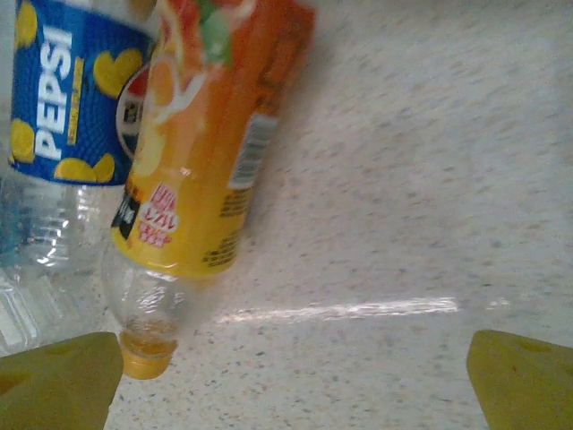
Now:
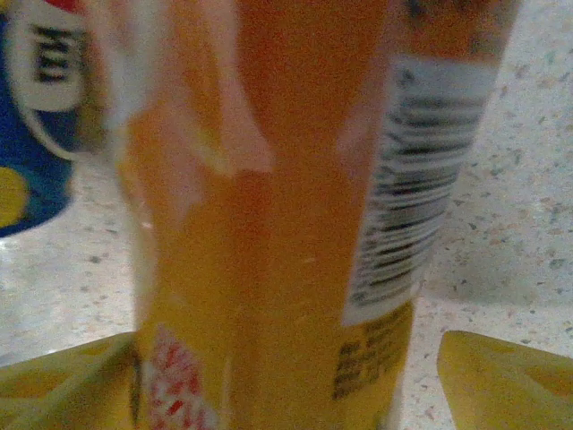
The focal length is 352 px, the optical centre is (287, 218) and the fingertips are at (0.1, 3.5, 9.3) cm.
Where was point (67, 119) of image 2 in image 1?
[133, 139]
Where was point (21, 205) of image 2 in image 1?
[112, 172]
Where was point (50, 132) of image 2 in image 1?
[127, 144]
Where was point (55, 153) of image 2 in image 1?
[128, 154]
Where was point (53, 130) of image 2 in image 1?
[128, 144]
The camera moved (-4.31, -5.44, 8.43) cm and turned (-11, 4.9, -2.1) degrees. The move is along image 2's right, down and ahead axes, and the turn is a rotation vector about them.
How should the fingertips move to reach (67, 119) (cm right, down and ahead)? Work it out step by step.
Same point in image 1: (133, 139)
Lens distortion: small
Corrected for the turn = (133, 139) rotated by (11, -4.9, 2.1) degrees = (88, 51)
Disparity in y = 51 - 119 = -68 px
Pixels from centre = 51 - 218 = -167 px
Depth = (focal length * move down - pixels from centre * move ahead) / disparity = (352 * (-5.44) - (-167) * 8.43) / (-68) = (-1914.88 - (-1407.81)) / (-68) = -507.07 / (-68) = 7.5 cm
Right of the camera = (x - centre x) * depth / focal length = (67 - 287) * 7.5 / 352 = -4.7 cm
Down from the camera = (y - centre y) * depth / focal length = (119 - 218) * 7.5 / 352 = -2.1 cm
From the fingertips = (right, down, depth) - fingertips = (-4.7, -2.1, 7.5) - (0.1, 3.5, 9.3) = (-4.8, -5.6, -1.8) cm
Between the fingers? no
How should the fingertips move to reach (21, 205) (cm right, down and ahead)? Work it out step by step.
Same point in image 1: (112, 172)
Lens distortion: small
Corrected for the turn = (112, 172) rotated by (11, -4.9, 2.1) degrees = (66, 89)
Disparity in y = 89 - 205 = -116 px
Pixels from centre = 89 - 218 = -129 px
Depth = (focal length * move down - pixels from centre * move ahead) / disparity = (352 * (-5.44) - (-129) * 8.43) / (-116) = (-1914.88 - (-1087.47)) / (-116) = -827.41 / (-116) = 7.1 cm
Right of the camera = (x - centre x) * depth / focal length = (21 - 287) * 7.1 / 352 = -5.4 cm
Down from the camera = (y - centre y) * depth / focal length = (205 - 218) * 7.1 / 352 = -0.3 cm
From the fingertips = (right, down, depth) - fingertips = (-5.4, -0.3, 7.1) - (0.1, 3.5, 9.3) = (-5.5, -3.8, -2.2) cm
Between the fingers? no
